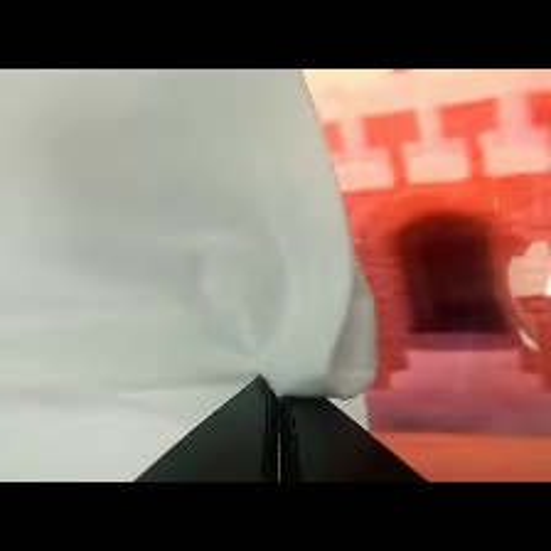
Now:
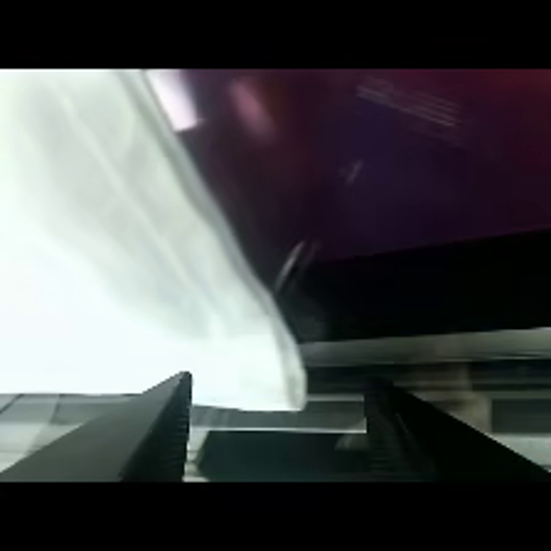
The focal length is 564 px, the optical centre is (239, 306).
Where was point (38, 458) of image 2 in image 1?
on the gripper
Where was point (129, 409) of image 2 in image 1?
on the gripper
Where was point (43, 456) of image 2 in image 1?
on the gripper
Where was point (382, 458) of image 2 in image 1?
on the gripper
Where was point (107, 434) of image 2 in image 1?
on the gripper
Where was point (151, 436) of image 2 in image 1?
on the gripper
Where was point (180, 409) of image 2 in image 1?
on the gripper
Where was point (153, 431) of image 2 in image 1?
on the gripper
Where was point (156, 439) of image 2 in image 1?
on the gripper
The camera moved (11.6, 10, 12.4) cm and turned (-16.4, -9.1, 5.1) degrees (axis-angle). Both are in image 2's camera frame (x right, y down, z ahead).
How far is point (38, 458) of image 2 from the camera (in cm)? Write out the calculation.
In image 1: it moves with the camera, so can't triangulate
Depth by eye: about 10.5 cm
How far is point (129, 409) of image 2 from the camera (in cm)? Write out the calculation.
In image 1: it moves with the camera, so can't triangulate
Depth by eye: about 13.2 cm
